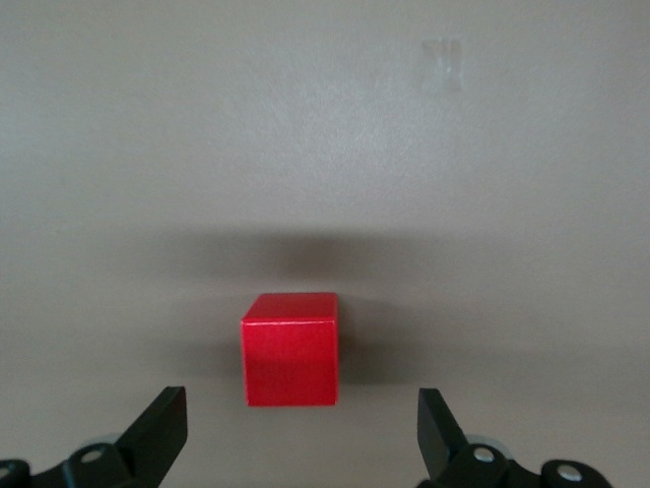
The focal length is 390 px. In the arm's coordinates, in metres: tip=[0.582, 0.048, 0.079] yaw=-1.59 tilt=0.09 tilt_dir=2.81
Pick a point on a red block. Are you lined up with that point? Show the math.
Red block: at (289, 349)
Where the gripper would land: (309, 359)
Gap right in the picture ~ -0.010 m
Gap up in the picture ~ 0.005 m
Picture right, in the arm's axes = (cos(yaw), sin(yaw)) = (cos(-1.59), sin(-1.59)) = (-0.019, -1.000)
Picture up, in the arm's axes = (-sin(yaw), cos(yaw)) = (1.000, -0.019)
Move = gap right * picture right + gap up * picture up = -0.010 * (-0.019, -1.000) + 0.005 * (1.000, -0.019) = (0.005, 0.010) m
New position = tip + move = (0.582, 0.048) + (0.005, 0.010) = (0.587, 0.058) m
Distance to move = sqrt(0.005**2 + 0.010**2) = 0.011 m
Lined up (within 0.02 m)? 0.011 < 0.02, so yes
